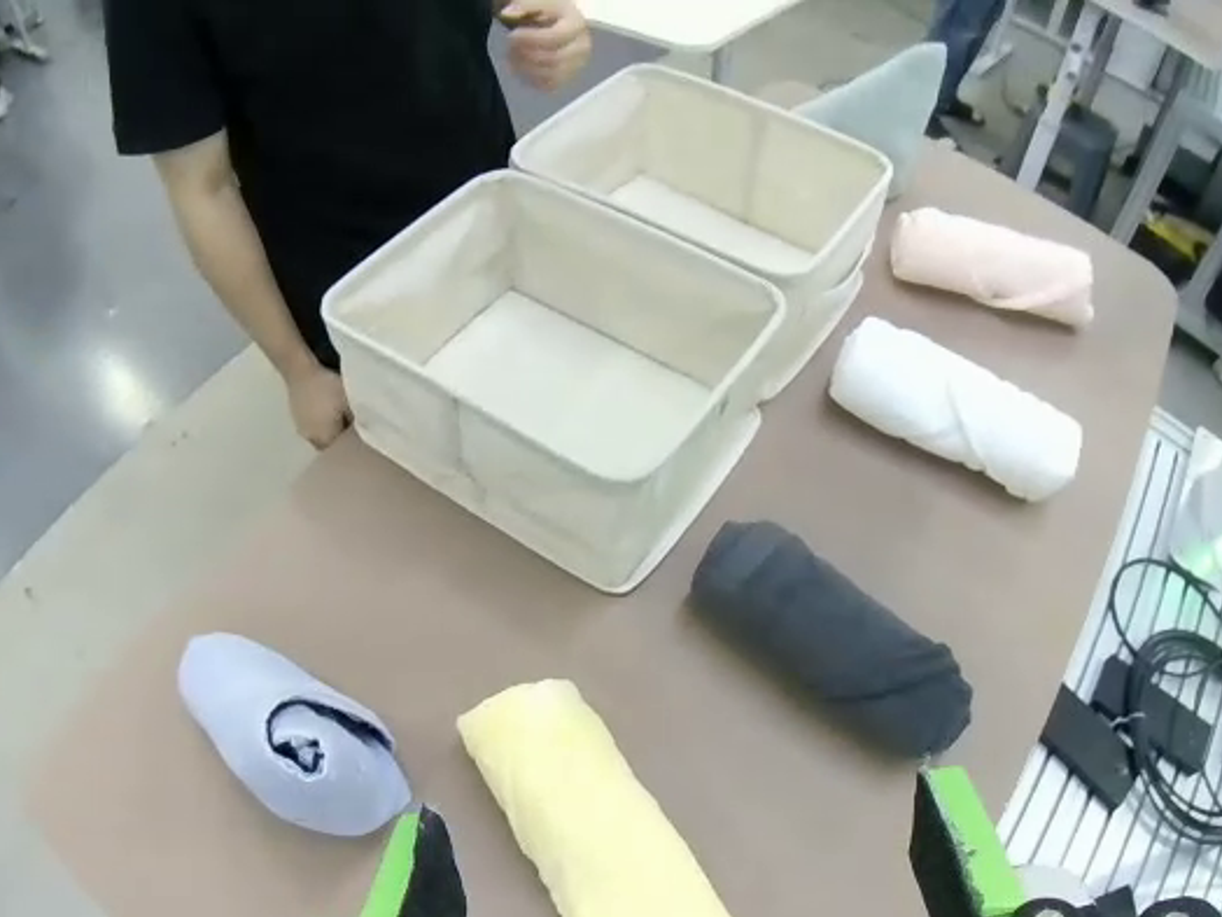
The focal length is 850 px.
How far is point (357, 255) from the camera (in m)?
0.780
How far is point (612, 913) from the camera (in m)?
0.449
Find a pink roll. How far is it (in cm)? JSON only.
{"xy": [996, 267], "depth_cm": 72.3}
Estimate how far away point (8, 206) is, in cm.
227.3
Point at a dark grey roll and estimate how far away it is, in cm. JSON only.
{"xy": [882, 682], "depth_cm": 51.7}
